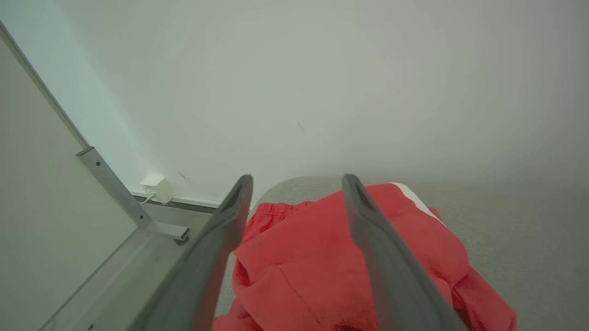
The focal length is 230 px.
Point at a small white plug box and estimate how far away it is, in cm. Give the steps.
Position in the image: (158, 188)
Edges: (151, 176), (165, 204)
Apparent size = √((165 − 151)² + (204 − 176)²) = 31 px
True size ≈ 11.6 cm
Depth = focal length × true size / apparent size = 230 × 11.6 / 31 = 86.1 cm
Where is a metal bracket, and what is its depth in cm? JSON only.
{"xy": [115, 184], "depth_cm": 67.8}
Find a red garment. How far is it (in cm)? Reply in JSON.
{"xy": [299, 266], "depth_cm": 17.3}
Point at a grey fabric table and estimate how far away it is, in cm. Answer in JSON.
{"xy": [528, 238], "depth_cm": 23.8}
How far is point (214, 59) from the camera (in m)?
0.48
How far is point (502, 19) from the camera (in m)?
0.31
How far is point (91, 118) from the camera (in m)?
0.71
